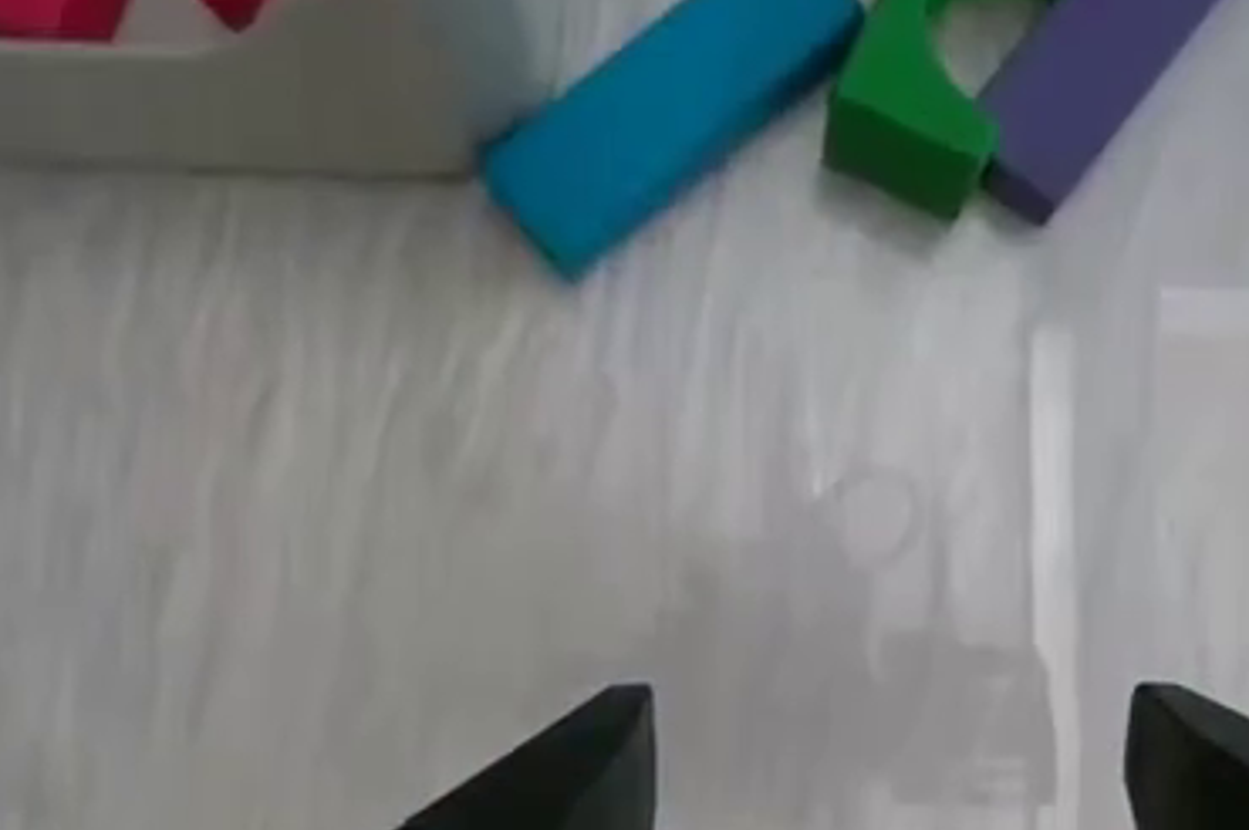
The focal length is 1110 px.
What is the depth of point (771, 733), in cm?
21.2
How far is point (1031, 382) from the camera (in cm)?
21.6
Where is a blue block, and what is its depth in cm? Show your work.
Position in the image: (740, 48)
Opposite edges: (633, 45), (721, 156)
Apparent size = √((721 - 633)² + (156 - 45)²) = 142 px
Physical size ≈ 2.5 cm
Depth = focal length × physical size / apparent size = 1110 × 2.5 / 142 = 19.5 cm
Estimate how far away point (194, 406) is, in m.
0.214
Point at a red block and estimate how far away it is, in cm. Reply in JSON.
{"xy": [15, 5], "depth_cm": 19.9}
